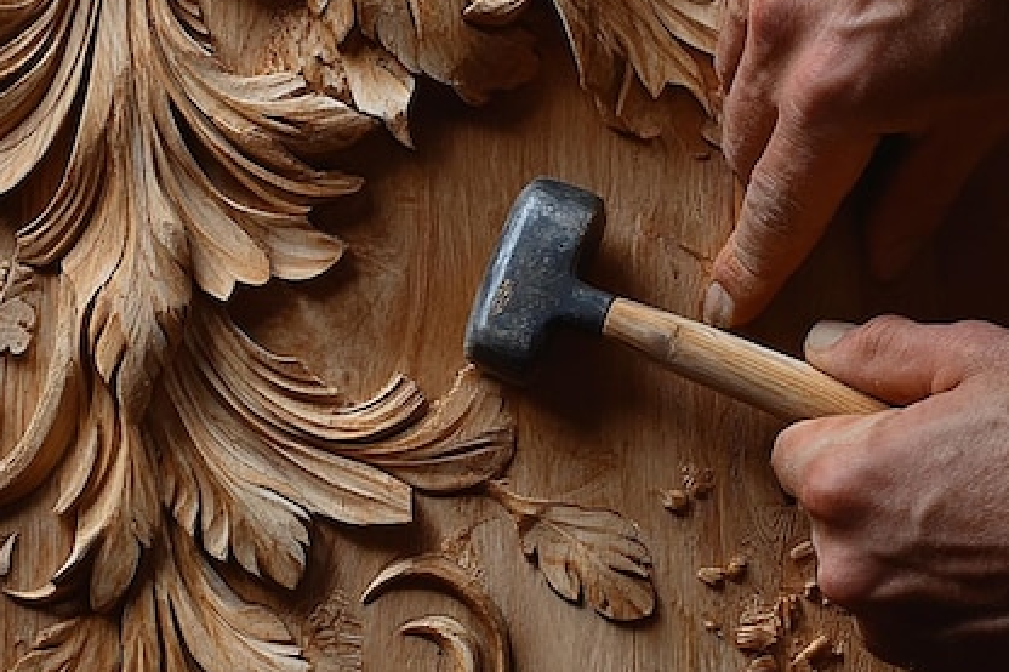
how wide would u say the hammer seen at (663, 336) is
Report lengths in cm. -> Best guess: 5.5 centimetres.
